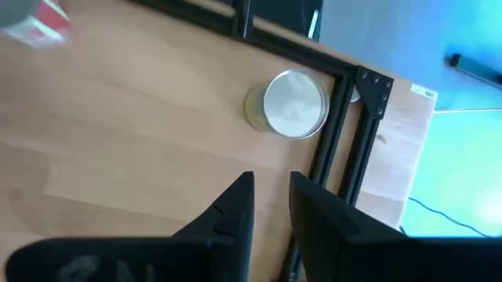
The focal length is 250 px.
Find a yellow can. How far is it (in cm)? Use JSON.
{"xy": [292, 105], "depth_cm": 23.8}
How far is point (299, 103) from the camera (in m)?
0.24
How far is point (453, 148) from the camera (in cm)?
122.9
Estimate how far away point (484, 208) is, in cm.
128.9
